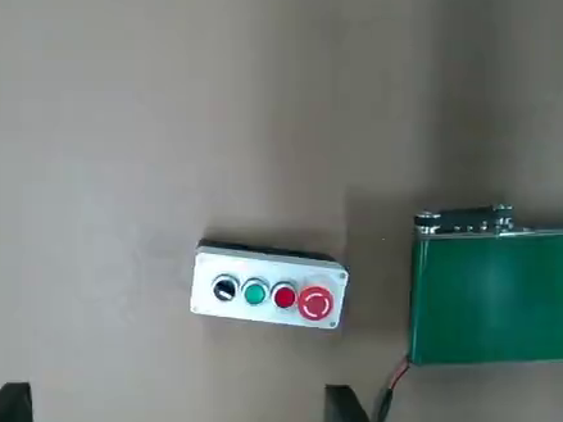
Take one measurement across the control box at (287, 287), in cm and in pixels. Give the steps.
Real size ≈ 17.0 cm
Endpoints: (194, 276), (344, 294)
Apparent size = √((344 - 194)² + (294 - 276)²) = 151 px
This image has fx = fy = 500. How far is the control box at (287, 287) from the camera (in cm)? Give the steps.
Distance from the camera = focal length · real size / apparent size = 500 · 17.0 / 151 = 56.3 cm
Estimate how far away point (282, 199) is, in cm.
60.5
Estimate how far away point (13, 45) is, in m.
0.57
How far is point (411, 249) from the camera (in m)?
0.62
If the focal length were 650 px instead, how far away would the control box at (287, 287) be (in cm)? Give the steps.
Distance from the camera = focal length · real size / apparent size = 650 · 17.0 / 151 = 73.2 cm
